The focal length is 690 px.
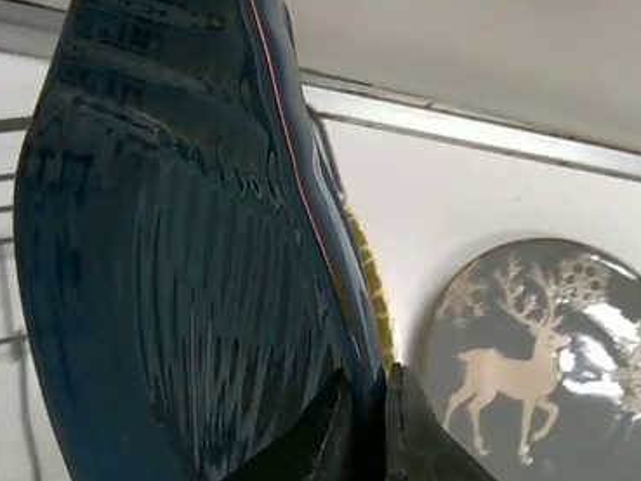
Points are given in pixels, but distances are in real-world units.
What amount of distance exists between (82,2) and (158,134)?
33 mm

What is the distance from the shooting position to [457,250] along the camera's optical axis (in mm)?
503

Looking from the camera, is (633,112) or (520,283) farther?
(633,112)

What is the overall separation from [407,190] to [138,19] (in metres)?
0.38

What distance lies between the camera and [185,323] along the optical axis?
0.16 meters

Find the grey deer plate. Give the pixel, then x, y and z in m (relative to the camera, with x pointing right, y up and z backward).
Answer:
[561, 375], at (0.172, -0.096, -0.469)

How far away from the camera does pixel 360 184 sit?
513mm

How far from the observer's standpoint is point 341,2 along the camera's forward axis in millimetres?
476

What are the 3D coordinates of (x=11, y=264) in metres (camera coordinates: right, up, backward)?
(-0.191, -0.016, -0.449)

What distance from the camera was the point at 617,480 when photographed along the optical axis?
438mm

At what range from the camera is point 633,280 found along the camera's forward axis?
495mm

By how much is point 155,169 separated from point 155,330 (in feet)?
0.13

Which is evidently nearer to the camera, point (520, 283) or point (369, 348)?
point (369, 348)

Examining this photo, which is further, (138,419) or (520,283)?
(520,283)

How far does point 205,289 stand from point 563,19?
1.291ft

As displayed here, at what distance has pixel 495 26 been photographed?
0.47m

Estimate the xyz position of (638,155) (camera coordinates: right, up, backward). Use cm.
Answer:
(27.5, 7.4, -57.3)

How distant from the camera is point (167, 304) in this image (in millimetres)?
166
